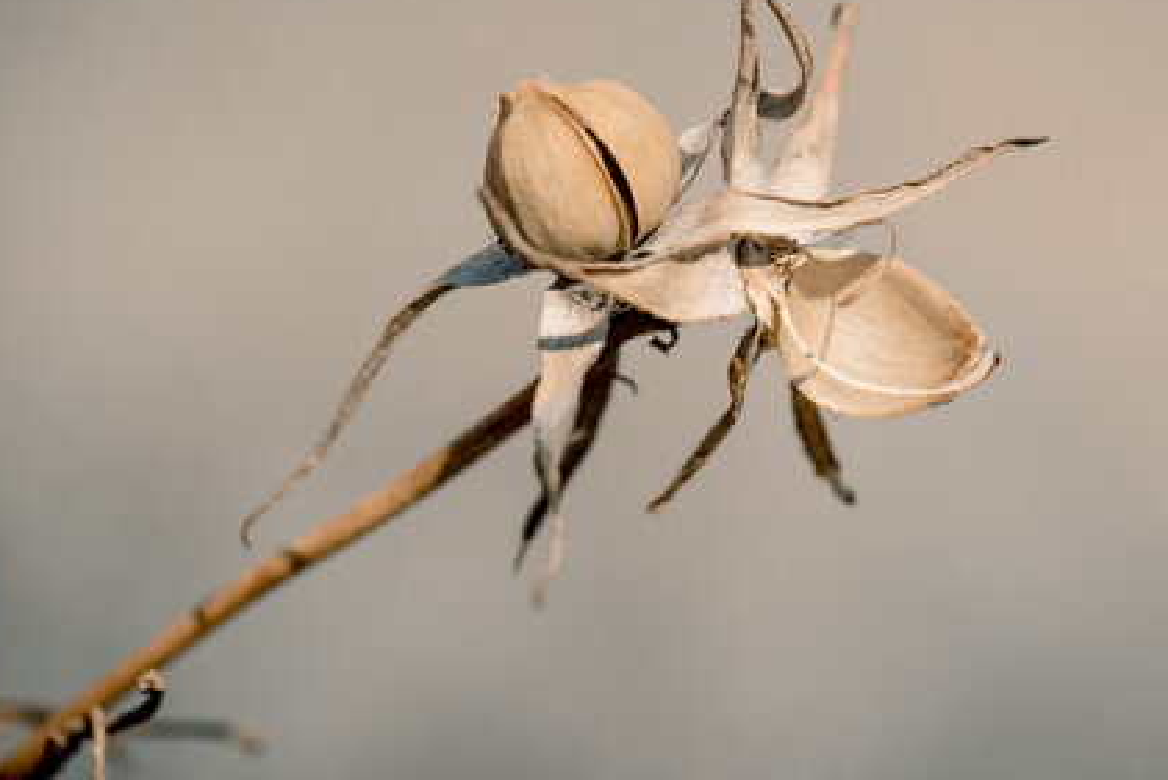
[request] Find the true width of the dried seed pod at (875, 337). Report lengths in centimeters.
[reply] 0.8
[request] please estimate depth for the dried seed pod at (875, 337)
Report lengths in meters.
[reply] 0.079
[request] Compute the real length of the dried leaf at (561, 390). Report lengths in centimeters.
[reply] 1.4
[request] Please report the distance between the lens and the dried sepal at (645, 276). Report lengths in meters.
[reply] 0.075
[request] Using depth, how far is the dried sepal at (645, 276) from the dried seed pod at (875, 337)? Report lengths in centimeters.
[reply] 1.2
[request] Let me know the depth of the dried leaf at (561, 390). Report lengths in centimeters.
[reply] 7.3
